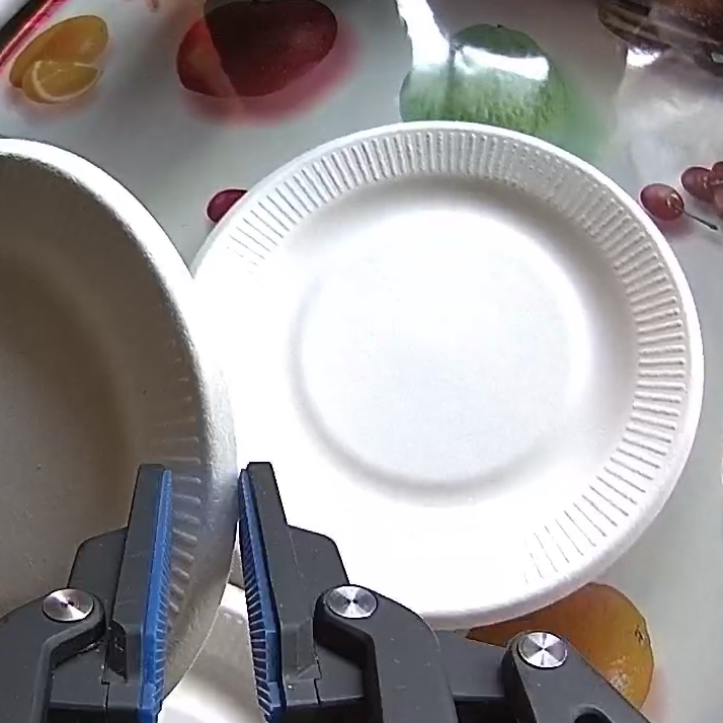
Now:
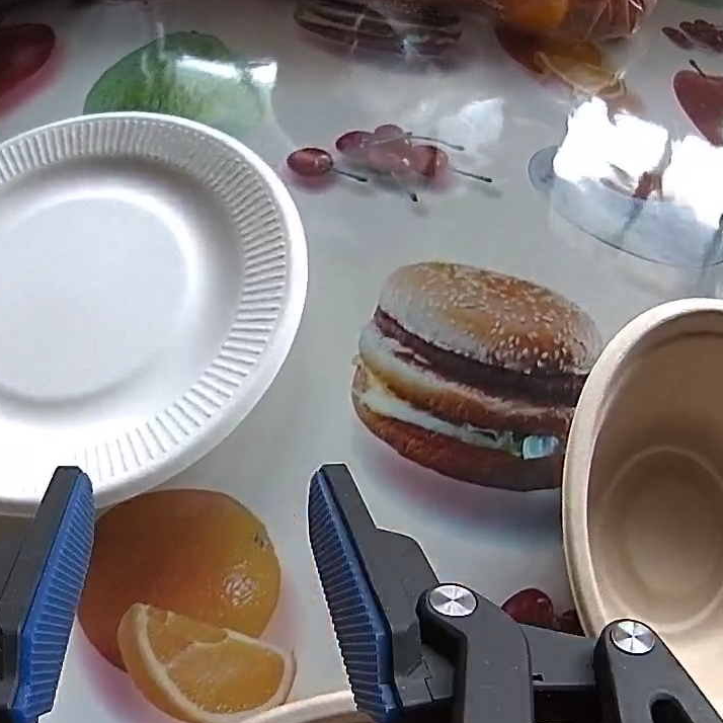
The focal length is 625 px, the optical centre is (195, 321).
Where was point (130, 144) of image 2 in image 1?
[480, 165]
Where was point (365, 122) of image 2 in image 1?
[696, 154]
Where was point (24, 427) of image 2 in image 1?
[406, 516]
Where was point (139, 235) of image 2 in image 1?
[510, 280]
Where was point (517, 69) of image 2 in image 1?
out of view
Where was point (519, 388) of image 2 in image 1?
out of view
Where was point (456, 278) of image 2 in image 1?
out of view
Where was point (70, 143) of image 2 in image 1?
[408, 156]
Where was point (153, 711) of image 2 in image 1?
out of view
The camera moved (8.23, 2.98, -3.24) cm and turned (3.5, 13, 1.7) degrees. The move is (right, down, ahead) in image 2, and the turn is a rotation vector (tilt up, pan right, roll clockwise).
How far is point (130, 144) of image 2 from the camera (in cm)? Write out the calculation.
In image 1: (480, 165)
Lens distortion: too large to triangulate
Estimated depth: about 26.3 cm
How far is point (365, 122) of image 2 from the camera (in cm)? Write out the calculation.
In image 1: (696, 154)
Lens distortion: too large to triangulate
Estimated depth: about 26.8 cm
